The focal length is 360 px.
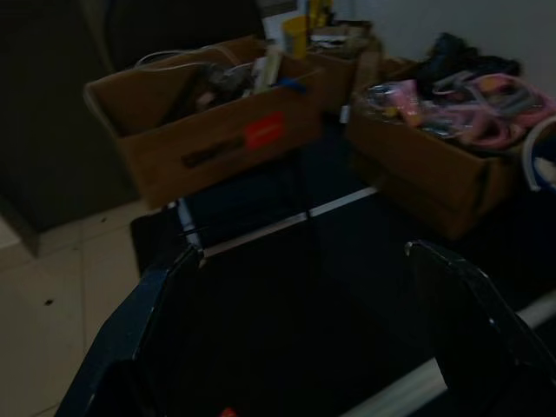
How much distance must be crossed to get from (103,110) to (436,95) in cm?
93.9

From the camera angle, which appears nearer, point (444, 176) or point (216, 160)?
point (216, 160)

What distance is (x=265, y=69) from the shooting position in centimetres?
90.2

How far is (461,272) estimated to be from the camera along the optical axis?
8.4cm

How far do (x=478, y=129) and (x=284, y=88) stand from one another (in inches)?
21.35

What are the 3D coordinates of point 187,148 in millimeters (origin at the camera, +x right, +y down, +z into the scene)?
(-184, -114, 701)

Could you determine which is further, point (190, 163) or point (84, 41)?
point (84, 41)

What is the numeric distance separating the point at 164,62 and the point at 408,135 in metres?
0.679

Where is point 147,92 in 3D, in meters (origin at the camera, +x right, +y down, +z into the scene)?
(-0.330, -0.283, 0.878)

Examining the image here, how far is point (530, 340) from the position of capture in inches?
2.69

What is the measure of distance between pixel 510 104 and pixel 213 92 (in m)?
0.780

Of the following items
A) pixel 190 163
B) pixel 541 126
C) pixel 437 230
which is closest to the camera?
pixel 190 163

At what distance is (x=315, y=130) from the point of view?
2.868 feet

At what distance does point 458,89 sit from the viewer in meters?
1.034

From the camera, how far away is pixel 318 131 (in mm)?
884

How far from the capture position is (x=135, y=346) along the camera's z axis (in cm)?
6.6

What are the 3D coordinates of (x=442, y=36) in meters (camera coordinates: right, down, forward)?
(0.540, -0.573, 1.191)

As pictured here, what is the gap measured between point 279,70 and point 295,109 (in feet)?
0.562

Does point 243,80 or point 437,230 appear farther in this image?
point 437,230

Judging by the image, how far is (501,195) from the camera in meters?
0.971

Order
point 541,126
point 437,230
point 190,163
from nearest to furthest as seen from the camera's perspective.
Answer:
1. point 190,163
2. point 541,126
3. point 437,230

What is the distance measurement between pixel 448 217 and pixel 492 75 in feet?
1.346

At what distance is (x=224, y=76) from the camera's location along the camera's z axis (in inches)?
31.66
